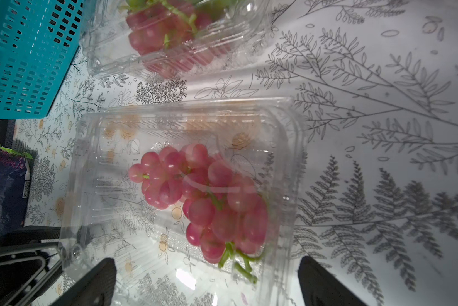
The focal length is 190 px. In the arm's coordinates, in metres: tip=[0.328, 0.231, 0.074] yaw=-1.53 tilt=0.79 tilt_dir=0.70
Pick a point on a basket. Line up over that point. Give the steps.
Basket: at (19, 29)
Where the gripper would land: (248, 239)
Error right in the image ≈ -0.295 m
Error up in the image ≈ 0.238 m
Image right, in the arm's axes = (cos(yaw), sin(yaw)) = (cos(-1.53), sin(-1.53)) = (0.041, -0.999)
Image up, in the arm's axes = (-sin(yaw), cos(yaw)) = (0.999, 0.041)
Move = error right × image right + error up × image up = -0.295 × (0.041, -0.999) + 0.238 × (0.999, 0.041) = (0.226, 0.304) m
Target = tip + move = (0.328, 0.231) + (0.226, 0.304) = (0.554, 0.535) m
Distance to move = √(0.226² + 0.304²) = 0.379 m
Lined up to begin with (within 0.02 m)? 0.379 ≥ 0.02, so no
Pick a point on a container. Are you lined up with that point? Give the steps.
Container: at (175, 290)
Where the gripper would land: (248, 239)
Error right in the image ≈ -0.073 m
Error up in the image ≈ -0.055 m
Image right, in the arm's axes = (cos(yaw), sin(yaw)) = (cos(-1.53), sin(-1.53)) = (0.041, -0.999)
Image up, in the arm's axes = (-sin(yaw), cos(yaw)) = (0.999, 0.041)
Move = error right × image right + error up × image up = -0.073 × (0.041, -0.999) + (-0.055) × (0.999, 0.041) = (-0.058, 0.071) m
Target = tip + move = (0.328, 0.231) + (-0.058, 0.071) = (0.270, 0.302) m
Distance to move = √((-0.058)² + 0.071²) = 0.092 m
Lined up (within 0.02 m)? 0.092 ≥ 0.02, so no
